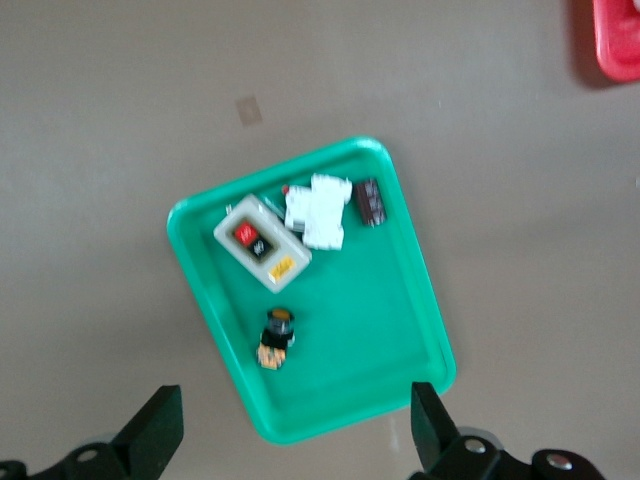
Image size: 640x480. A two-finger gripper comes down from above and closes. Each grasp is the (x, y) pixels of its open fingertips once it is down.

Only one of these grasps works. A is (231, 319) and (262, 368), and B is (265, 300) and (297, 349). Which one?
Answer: B

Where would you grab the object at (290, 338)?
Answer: [[254, 329], [300, 340]]

